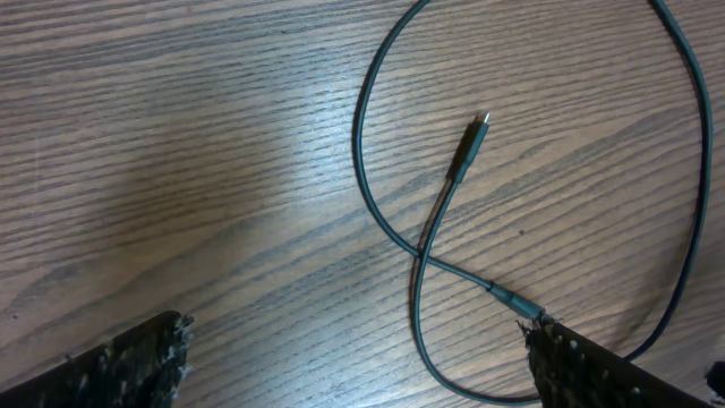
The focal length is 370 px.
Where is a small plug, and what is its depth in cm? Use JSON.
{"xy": [477, 129], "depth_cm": 20.2}
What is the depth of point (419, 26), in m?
0.192
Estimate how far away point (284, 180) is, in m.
0.185
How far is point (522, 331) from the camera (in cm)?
23.2
